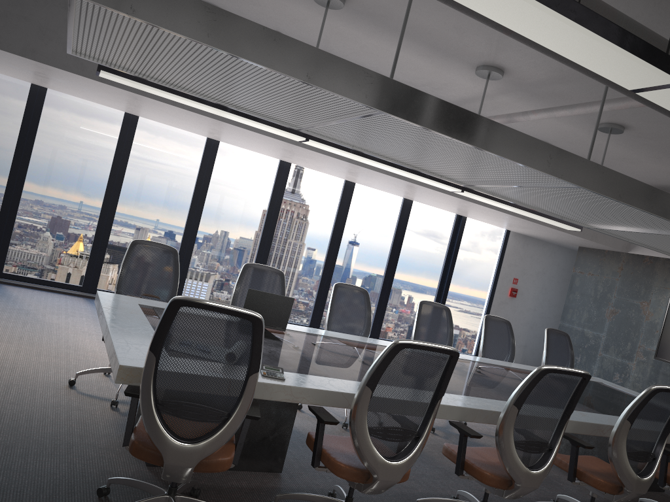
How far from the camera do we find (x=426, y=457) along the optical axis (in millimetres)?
4726

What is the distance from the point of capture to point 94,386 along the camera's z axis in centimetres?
446

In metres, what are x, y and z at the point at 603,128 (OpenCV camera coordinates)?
(2.72, -1.24, 5.88)

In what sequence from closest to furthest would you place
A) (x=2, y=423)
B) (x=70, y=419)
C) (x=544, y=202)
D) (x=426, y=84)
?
(x=2, y=423) → (x=70, y=419) → (x=544, y=202) → (x=426, y=84)

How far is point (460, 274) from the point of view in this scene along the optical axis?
10.5 m

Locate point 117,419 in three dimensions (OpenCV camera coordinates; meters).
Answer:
(-1.47, 1.14, 3.92)

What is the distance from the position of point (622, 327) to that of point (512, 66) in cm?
603

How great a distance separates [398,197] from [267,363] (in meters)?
6.82

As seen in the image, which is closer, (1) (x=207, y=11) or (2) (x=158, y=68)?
(1) (x=207, y=11)

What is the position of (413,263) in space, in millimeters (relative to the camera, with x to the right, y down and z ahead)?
(1361, 222, 10101)

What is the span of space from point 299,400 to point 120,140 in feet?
19.8

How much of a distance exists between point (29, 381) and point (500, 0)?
13.2 feet

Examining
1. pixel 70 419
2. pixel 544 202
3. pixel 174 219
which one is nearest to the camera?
pixel 70 419

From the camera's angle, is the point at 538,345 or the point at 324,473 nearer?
the point at 324,473

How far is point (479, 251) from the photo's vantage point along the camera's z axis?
10.6 metres

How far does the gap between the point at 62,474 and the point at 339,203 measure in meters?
6.80

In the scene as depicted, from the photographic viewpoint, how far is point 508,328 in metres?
6.50

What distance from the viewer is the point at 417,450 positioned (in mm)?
2903

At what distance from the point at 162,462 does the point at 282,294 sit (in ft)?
9.27

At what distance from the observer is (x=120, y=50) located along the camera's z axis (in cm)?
344

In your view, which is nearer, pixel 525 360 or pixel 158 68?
pixel 158 68

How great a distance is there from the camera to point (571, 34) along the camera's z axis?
2.10m

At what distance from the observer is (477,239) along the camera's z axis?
10.6 metres
